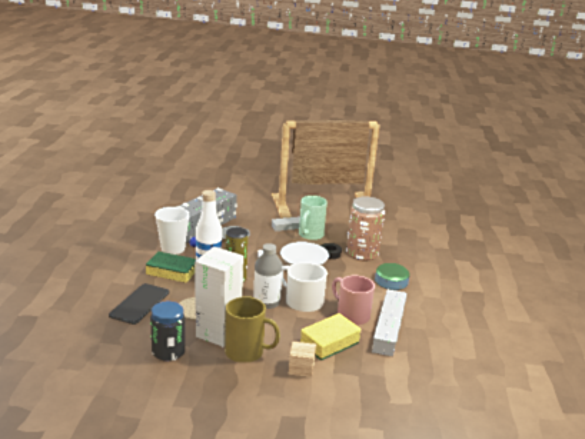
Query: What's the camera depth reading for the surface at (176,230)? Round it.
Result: The depth of the surface at (176,230) is 173 centimetres.
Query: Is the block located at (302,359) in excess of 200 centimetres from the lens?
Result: No
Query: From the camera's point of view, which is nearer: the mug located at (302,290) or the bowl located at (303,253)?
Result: In this photo, of the mug located at (302,290) and the bowl located at (303,253), the one closer to the camera is the mug.
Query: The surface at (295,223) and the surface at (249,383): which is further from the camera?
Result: Depth comparison of the surface at (295,223) and the surface at (249,383): the farther is the surface at (295,223).
